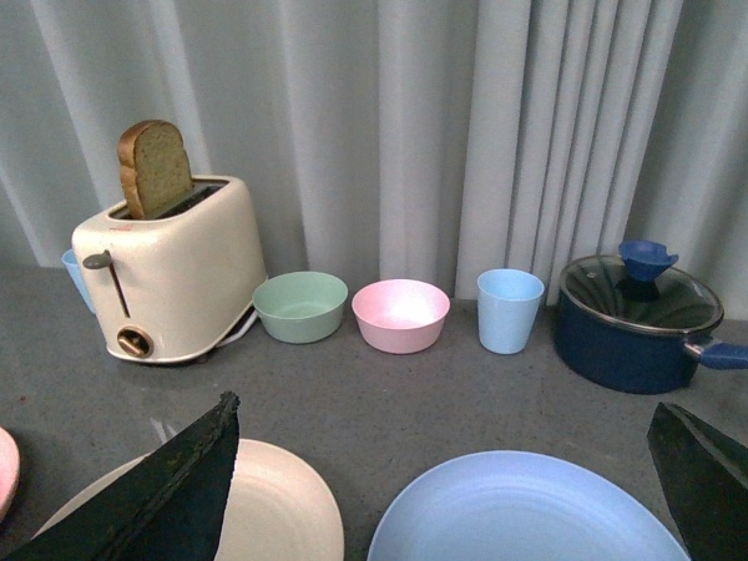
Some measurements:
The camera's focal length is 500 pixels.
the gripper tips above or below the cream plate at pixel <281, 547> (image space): Above
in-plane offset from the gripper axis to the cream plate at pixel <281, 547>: 9.4 cm left, 26.3 cm down
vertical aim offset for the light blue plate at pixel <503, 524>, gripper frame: 27.1 cm down
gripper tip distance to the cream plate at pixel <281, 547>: 31.5 cm
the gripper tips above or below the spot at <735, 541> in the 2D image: Above
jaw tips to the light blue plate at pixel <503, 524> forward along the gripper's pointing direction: 17.2 cm
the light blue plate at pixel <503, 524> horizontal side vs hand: Right
